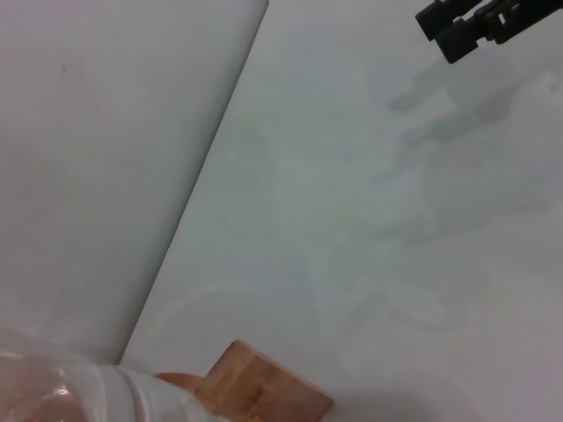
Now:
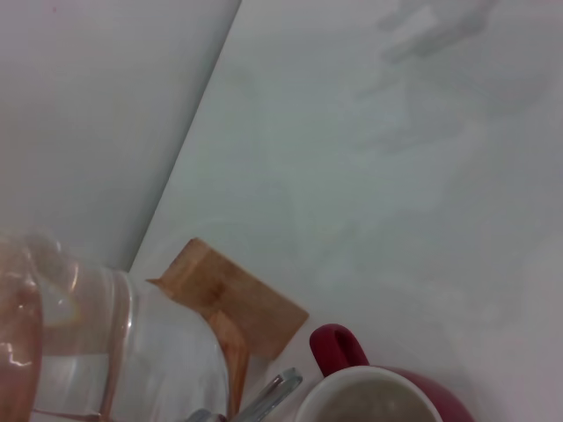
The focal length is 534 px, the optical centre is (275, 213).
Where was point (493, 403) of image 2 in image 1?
out of view
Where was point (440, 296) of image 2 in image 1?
[477, 388]
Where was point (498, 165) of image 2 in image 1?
[532, 248]
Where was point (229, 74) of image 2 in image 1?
[238, 129]
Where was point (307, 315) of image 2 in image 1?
[332, 401]
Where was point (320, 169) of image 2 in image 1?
[340, 238]
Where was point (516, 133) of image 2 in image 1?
[549, 215]
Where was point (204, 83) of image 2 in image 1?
[211, 136]
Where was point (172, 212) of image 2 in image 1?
[178, 275]
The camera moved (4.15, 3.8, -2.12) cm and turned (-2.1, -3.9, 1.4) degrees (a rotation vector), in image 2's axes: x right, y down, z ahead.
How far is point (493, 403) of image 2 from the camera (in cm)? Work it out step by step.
Same point in image 1: out of view, so can't triangulate
Estimated depth ≈ 30.5 cm
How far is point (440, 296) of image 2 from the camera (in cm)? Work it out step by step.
Same point in image 1: (477, 388)
Lens distortion: small
Corrected for the turn = (477, 388) rotated by (2.1, 3.9, -1.4) degrees = (521, 366)
Shift in x = 521 - 440 = 81 px
Pixels from centre = 521 - 275 = 246 px
Depth = (focal length · move right - pixels from centre · move ahead) / shift = (534 · 4.15 - 246 · (-2.12)) / 81 = (2216.1 - (-521.52)) / 81 = 2737.62 / 81 = 33.8 cm
